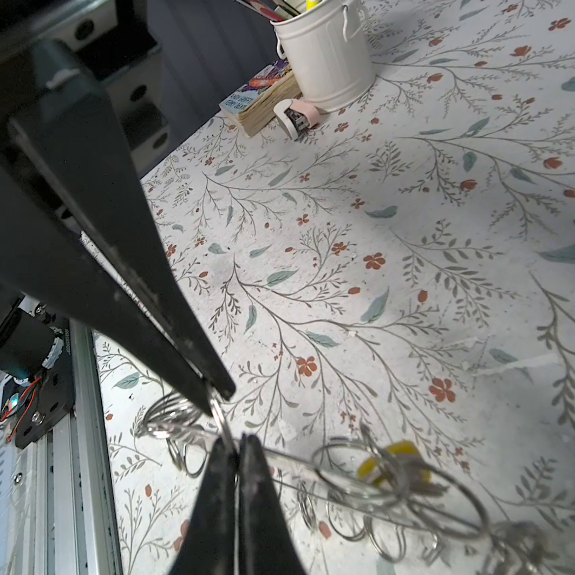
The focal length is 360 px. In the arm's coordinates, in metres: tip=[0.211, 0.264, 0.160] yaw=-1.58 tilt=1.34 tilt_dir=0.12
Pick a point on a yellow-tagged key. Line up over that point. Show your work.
Yellow-tagged key: at (393, 465)
Going straight down, the gripper lands at: (376, 562)
Gap right in the image ≈ 0.022 m
Gap up in the image ≈ 0.036 m
Image right, in the arm's axes = (cos(yaw), sin(yaw)) = (cos(-1.58), sin(-1.58)) = (-0.009, -1.000)
Image up, in the arm's axes = (-sin(yaw), cos(yaw)) = (1.000, -0.009)
Move = gap right × image right + gap up × image up = 0.022 × (-0.009, -1.000) + 0.036 × (1.000, -0.009) = (0.036, -0.022) m
Target = tip + move = (0.211, 0.264) + (0.036, -0.022) = (0.247, 0.242) m
Length of the move = √(0.036² + (-0.022)²) = 0.042 m
Lined up before moving (within 0.02 m)? 0.042 ≥ 0.02, so no
